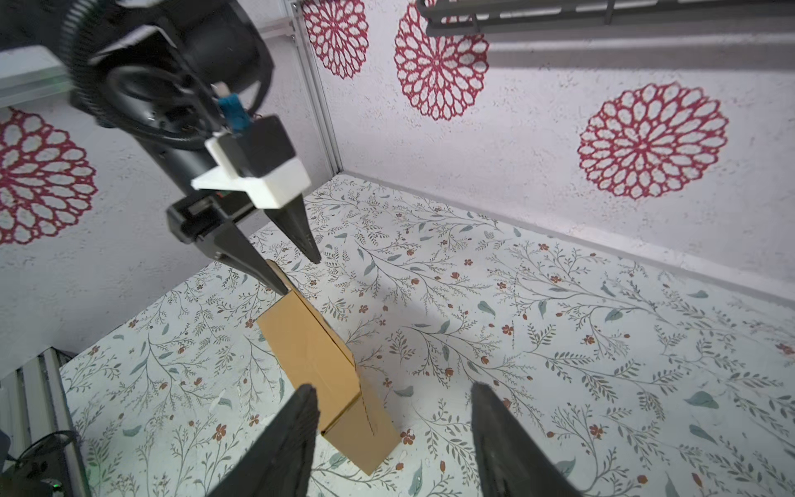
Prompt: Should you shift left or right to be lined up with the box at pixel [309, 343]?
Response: left

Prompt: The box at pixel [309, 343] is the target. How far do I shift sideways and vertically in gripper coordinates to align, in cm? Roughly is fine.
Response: left 9; down 12

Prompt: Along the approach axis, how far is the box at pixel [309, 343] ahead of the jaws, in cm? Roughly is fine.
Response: 14

